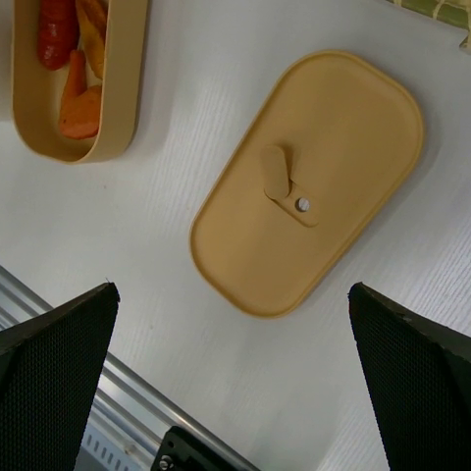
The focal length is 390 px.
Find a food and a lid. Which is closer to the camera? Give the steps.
Food: at (58, 28), depth ≈ 30.3 cm
Lid: at (333, 141), depth ≈ 24.4 cm
Depths: 24.4 < 30.3
Answer: lid
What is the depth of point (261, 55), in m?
0.259
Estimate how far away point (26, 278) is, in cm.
41.7
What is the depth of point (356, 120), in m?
0.236
